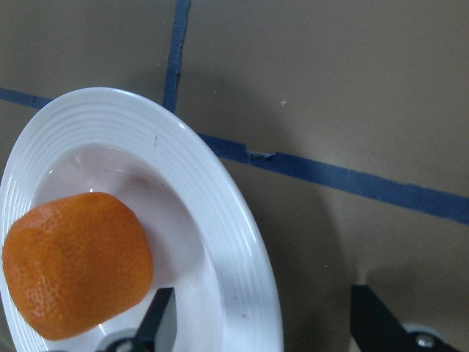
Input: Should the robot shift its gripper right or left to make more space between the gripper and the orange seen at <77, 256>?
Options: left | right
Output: right
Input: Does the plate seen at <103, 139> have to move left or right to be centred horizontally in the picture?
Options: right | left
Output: right
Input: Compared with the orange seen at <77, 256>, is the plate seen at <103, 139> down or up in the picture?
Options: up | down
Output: up
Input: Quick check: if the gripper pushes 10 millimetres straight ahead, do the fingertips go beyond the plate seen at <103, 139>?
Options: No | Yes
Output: No
